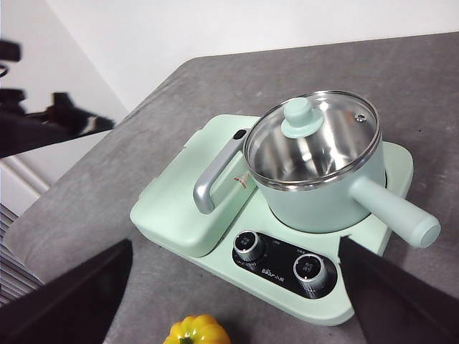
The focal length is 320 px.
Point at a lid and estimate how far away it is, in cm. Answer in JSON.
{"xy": [318, 136], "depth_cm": 36.2}
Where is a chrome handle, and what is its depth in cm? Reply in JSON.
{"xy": [201, 191], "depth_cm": 42.1}
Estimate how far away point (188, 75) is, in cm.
103.0
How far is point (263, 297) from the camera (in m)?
0.36
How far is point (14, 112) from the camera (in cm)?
33.8
